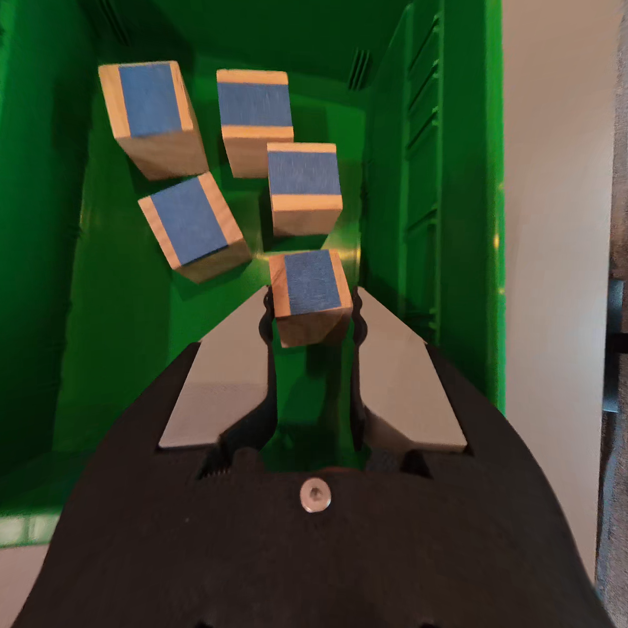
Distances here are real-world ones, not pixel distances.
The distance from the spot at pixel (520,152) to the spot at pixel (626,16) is two hundred fourteen centimetres.
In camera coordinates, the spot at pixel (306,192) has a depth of fifteen centimetres.
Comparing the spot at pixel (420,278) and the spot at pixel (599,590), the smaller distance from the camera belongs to the spot at pixel (420,278).
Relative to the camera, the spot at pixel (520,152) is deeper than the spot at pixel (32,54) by nine centimetres.
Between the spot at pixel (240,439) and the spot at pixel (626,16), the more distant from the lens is the spot at pixel (626,16).
